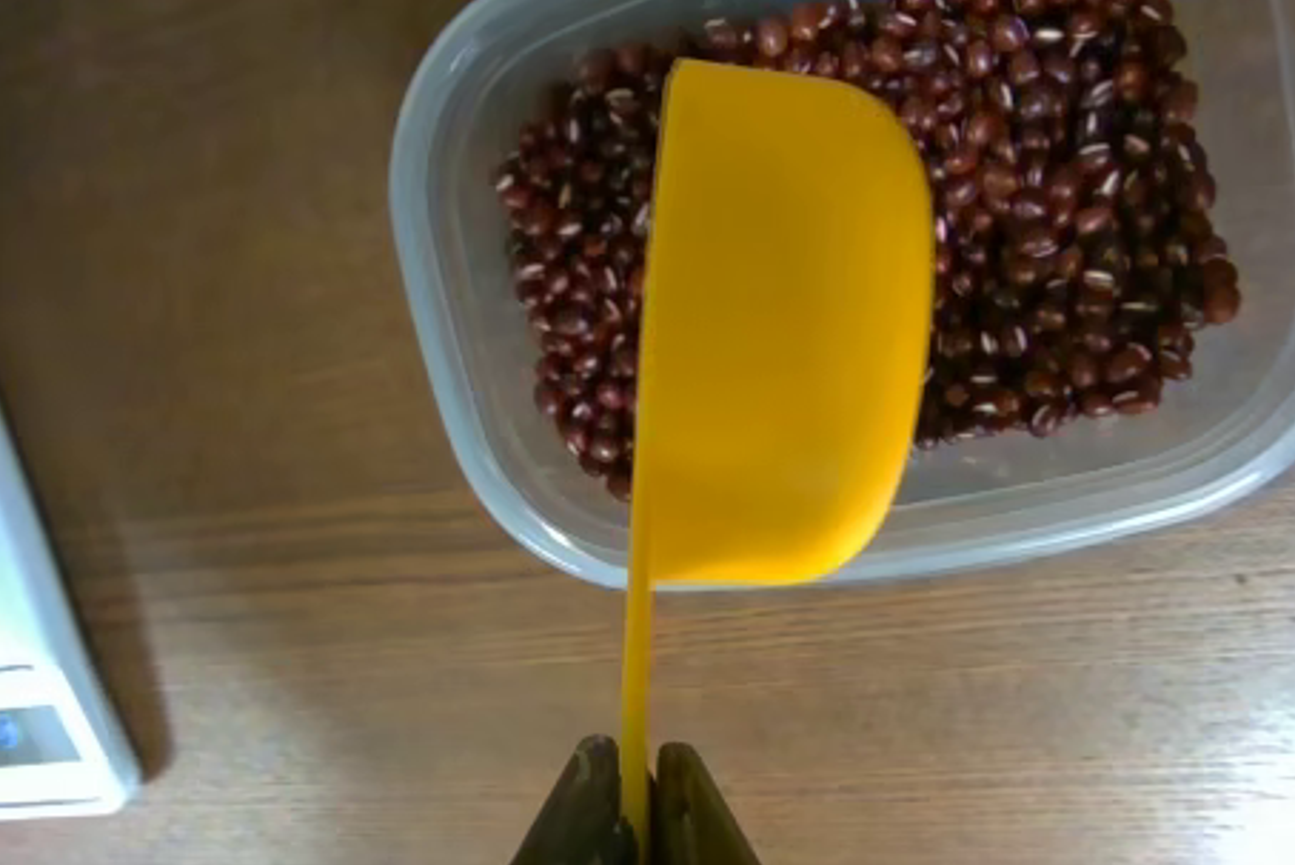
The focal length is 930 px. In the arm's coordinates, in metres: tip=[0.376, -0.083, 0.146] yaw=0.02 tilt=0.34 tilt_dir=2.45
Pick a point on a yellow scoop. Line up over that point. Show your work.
Yellow scoop: at (791, 221)
Spot straight below the gripper: (804, 461)
Gap right in the picture ≈ 0.009 m
Gap up in the picture ≈ 0.057 m
Picture right, in the arm's axes = (cos(yaw), sin(yaw)) = (cos(0.02), sin(0.02)) = (1.000, 0.020)
Picture up, in the arm's axes = (-sin(yaw), cos(yaw)) = (-0.020, 1.000)
Move = gap right × picture right + gap up × picture up = 0.009 × (1.000, 0.020) + 0.057 × (-0.020, 1.000) = (0.008, 0.057) m
Target = tip + move = (0.376, -0.083) + (0.008, 0.057) = (0.384, -0.026) m
Length of the move = √(0.008² + 0.057²) = 0.058 m
Already lined up (within 0.02 m)? 0.058 ≥ 0.02, so no
